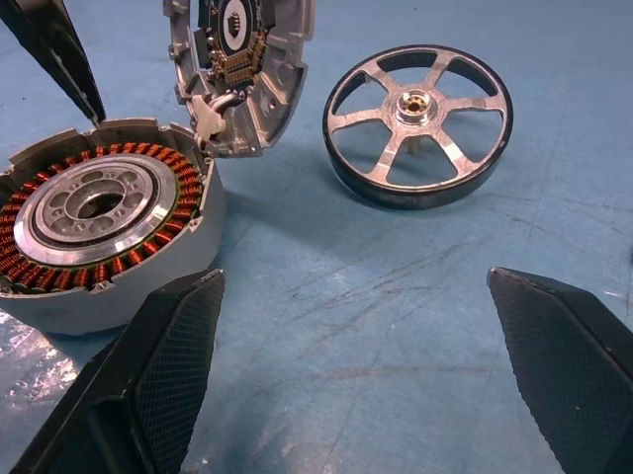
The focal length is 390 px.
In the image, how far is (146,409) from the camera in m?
0.061

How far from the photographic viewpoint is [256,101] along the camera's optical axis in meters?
0.135

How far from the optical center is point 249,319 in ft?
0.495

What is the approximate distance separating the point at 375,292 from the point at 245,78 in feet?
0.310

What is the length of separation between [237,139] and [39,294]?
85 mm

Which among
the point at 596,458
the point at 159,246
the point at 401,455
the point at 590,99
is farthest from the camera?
the point at 590,99

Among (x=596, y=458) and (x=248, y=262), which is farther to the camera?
(x=248, y=262)

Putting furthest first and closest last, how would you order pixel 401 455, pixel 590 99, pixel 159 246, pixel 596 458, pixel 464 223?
pixel 590 99 → pixel 464 223 → pixel 159 246 → pixel 401 455 → pixel 596 458

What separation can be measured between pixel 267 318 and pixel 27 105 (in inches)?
9.42

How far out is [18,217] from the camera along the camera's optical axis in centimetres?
15.1

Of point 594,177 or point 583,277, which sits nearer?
point 583,277

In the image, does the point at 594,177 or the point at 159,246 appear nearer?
the point at 159,246

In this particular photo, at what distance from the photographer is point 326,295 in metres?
0.156

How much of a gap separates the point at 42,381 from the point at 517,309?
158 millimetres

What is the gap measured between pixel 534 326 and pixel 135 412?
0.078m

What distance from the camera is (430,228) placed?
0.175 meters

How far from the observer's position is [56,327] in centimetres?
13.6

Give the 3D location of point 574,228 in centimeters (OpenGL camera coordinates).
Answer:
(11.4, 0.4, -17.0)

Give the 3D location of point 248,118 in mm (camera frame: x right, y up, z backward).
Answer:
(-23, 42, -138)

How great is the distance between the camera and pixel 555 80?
9.58 inches

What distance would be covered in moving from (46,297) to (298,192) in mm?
113

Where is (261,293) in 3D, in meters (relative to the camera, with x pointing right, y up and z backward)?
(-0.021, -0.023, -0.158)

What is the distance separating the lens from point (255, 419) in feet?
0.420
